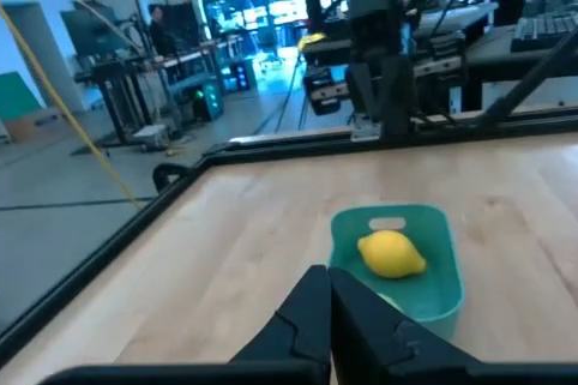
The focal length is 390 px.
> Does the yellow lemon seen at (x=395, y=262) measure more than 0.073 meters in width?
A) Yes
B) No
B
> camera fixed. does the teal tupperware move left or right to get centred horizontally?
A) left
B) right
A
